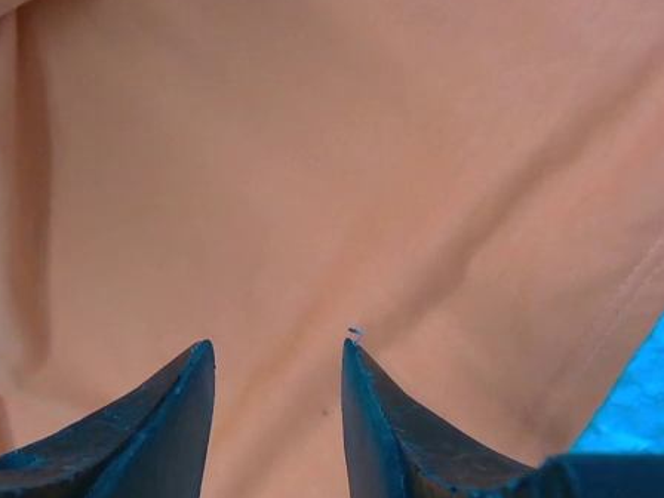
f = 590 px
Estimate the straight-line distance from the gripper tips to the cloth at x=467, y=147. No need to be exact. Reply in plain English. Distance is 121 mm.
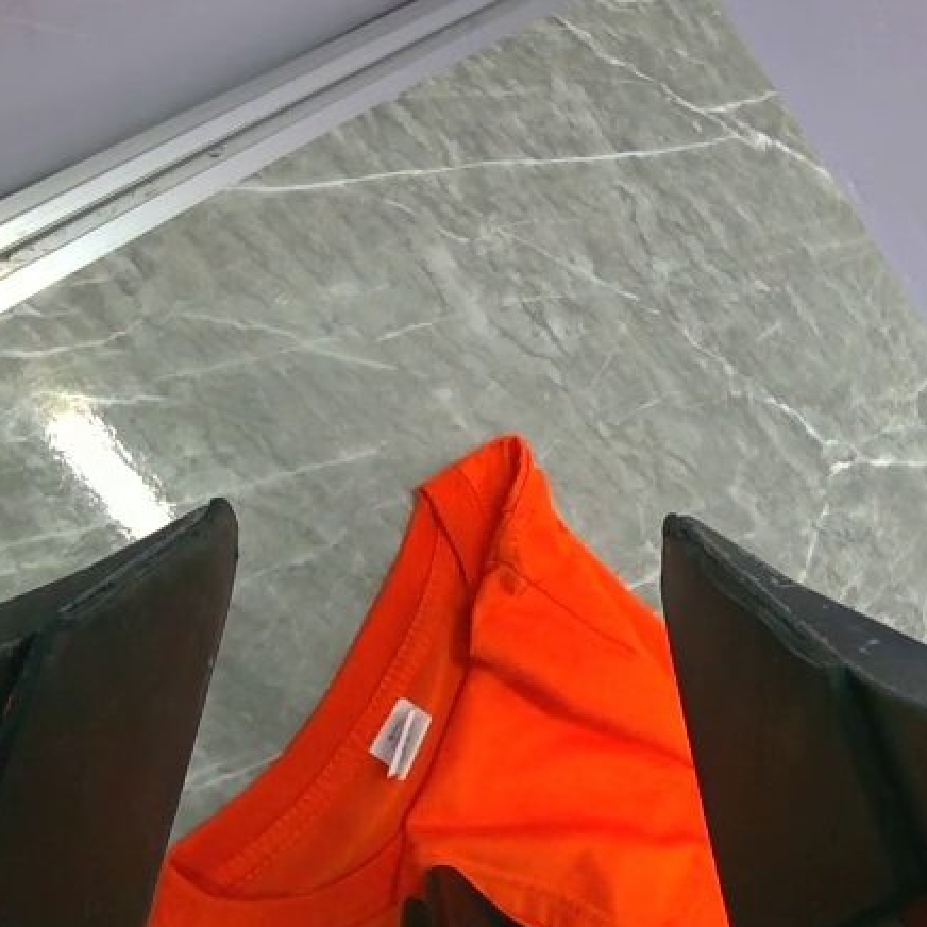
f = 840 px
Estimate the straight-line distance from the gripper tips to the cloth at x=547, y=787. No need to be exact. Reply in plain English. Distance is 265 mm.
